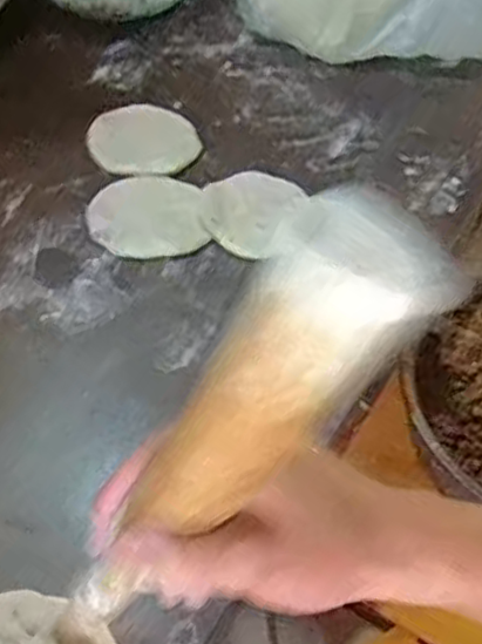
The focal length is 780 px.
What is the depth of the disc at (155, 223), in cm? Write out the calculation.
Edges: (84, 218), (202, 218)
True size ≈ 10.0 cm
Size in pixels = 202 - 84 = 118 px
Depth = focal length × true size / size in pixels = 780 × 10.0 / 118 = 66.1 cm
